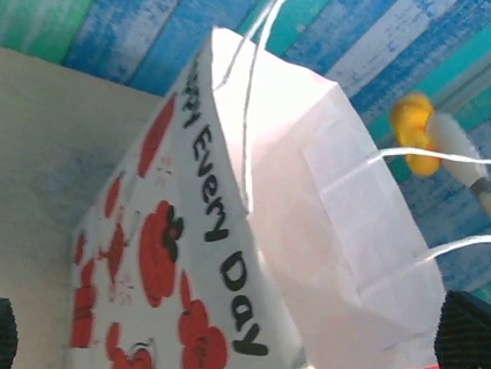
Is the paper bag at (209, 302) less than 8 in from the gripper's fingertips? (Y/N)
Y.

